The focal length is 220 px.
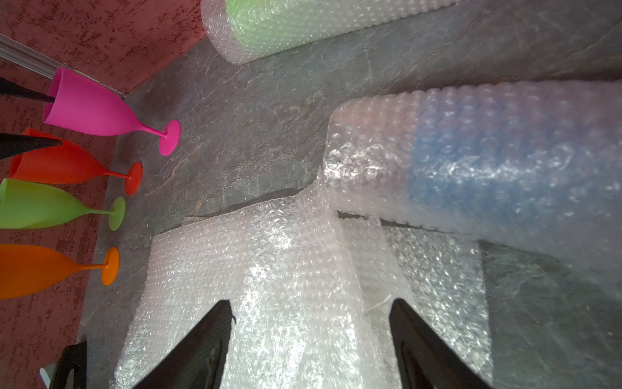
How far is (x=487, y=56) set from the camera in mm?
199

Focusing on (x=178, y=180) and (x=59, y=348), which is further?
(x=59, y=348)

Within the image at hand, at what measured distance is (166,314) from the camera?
0.313 meters

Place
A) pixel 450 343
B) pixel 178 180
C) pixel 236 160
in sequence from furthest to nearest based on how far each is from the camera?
pixel 178 180, pixel 236 160, pixel 450 343

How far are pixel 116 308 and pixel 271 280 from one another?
410 mm

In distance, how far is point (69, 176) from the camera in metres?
0.396

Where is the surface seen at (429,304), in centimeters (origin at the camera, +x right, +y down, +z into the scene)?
(9.0, 7.8, 16.1)

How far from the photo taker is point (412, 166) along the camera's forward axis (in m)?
0.131

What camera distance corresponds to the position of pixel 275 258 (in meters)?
0.242

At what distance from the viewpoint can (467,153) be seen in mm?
120

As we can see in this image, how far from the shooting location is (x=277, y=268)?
238mm

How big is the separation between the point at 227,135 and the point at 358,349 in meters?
0.328

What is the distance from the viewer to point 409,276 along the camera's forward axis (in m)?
0.170

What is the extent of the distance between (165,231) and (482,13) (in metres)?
0.523

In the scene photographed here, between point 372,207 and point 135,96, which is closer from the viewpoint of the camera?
point 372,207

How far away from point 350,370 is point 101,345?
0.532 m

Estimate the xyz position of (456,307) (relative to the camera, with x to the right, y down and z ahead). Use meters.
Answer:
(0.107, 0.077, 0.155)

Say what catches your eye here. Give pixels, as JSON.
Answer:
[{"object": "blue glass", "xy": [487, 162]}]
